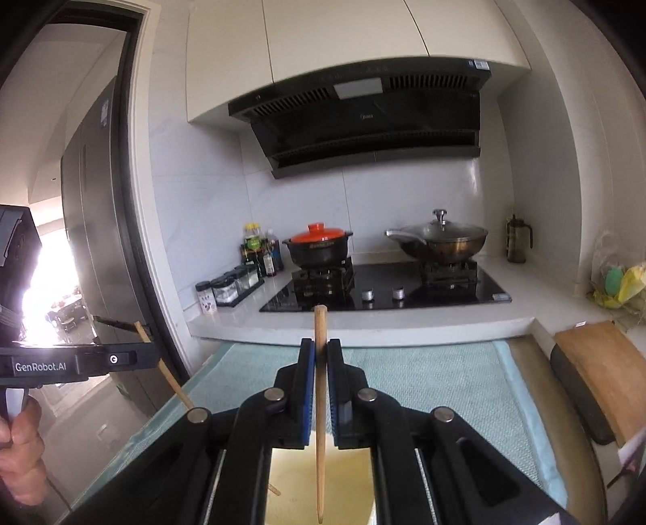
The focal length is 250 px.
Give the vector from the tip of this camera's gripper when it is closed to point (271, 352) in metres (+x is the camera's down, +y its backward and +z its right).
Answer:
(0.156, -0.502, -0.129)

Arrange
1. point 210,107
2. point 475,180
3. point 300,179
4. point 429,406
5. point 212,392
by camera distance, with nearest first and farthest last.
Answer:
point 429,406 < point 212,392 < point 210,107 < point 475,180 < point 300,179

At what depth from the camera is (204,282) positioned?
784mm

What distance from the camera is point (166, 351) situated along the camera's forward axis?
760 millimetres

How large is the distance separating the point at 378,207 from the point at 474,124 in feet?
1.824

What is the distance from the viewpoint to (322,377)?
4.69 inches

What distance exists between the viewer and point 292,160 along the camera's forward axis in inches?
37.52

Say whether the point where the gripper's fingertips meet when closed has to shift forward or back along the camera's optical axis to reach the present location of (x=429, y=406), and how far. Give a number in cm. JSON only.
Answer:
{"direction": "forward", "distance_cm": 24.6}

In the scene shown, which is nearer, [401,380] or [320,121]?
[401,380]

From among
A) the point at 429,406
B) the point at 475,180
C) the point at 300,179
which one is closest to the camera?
the point at 429,406

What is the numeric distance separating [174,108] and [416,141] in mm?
927

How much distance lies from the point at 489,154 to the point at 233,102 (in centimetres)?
103.6

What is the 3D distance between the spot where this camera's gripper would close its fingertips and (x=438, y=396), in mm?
390

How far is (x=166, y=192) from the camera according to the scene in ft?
2.206

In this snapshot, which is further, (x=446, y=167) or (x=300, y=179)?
(x=300, y=179)

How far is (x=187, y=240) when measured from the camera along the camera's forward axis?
77.3 centimetres

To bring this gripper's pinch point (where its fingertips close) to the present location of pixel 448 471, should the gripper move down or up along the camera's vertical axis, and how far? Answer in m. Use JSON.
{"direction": "down", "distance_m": 0.016}

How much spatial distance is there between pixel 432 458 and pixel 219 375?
0.609m

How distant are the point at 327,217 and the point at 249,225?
35.7cm

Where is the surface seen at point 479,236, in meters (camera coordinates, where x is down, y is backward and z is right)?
(-0.125, -0.612, 0.469)

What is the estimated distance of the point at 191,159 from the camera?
2.531 feet

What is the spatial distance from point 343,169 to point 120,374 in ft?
5.792

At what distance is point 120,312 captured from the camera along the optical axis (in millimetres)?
828

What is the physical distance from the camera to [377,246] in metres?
1.075

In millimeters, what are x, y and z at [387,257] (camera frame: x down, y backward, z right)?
(-95, -1055, 298)

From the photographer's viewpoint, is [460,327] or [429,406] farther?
[460,327]

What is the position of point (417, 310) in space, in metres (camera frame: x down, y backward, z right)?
(0.080, -0.603, 0.252)
